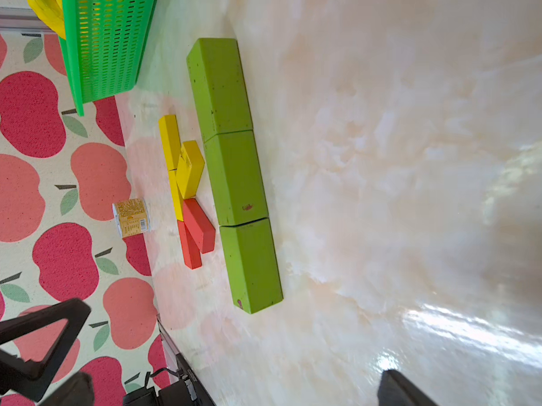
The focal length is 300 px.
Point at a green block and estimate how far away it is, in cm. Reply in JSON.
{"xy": [249, 244], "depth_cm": 21.4}
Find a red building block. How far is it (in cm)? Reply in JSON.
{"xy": [195, 264], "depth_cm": 38.1}
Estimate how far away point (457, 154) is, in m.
0.108
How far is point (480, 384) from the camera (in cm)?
11.6
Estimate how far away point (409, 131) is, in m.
0.121
